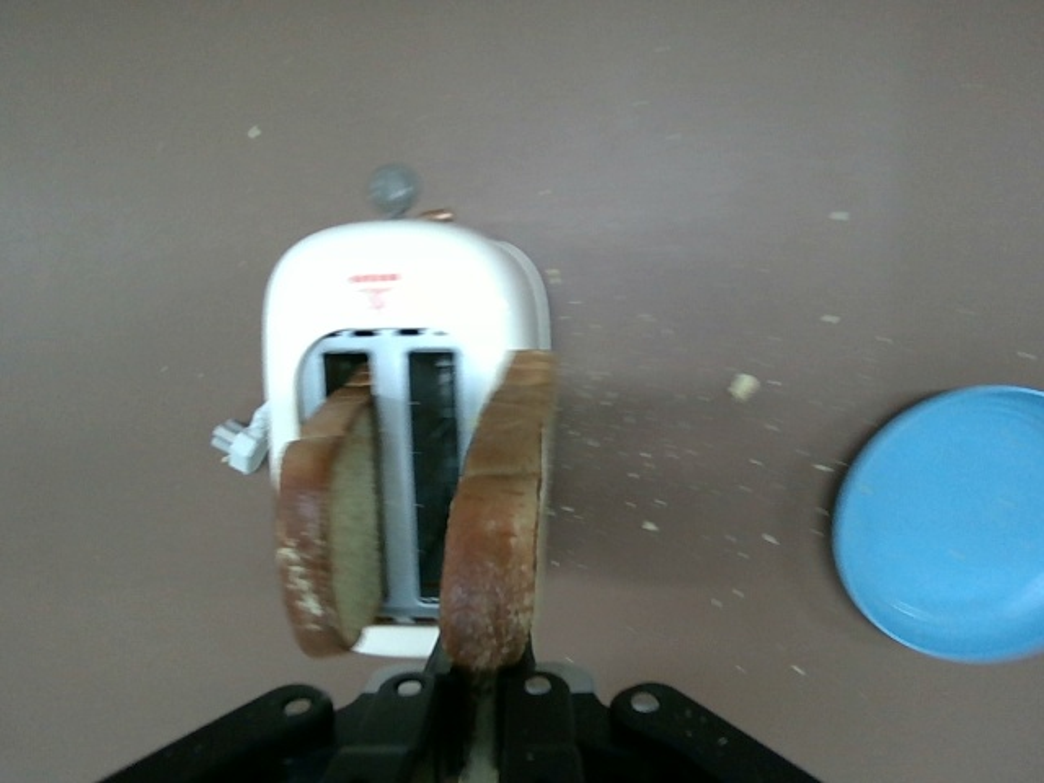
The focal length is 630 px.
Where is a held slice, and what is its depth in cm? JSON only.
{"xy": [499, 506], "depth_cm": 13.6}
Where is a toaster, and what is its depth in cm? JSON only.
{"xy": [408, 287], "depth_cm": 29.1}
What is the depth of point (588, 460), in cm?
46.6
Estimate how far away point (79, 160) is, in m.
0.451
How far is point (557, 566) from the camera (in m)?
0.481
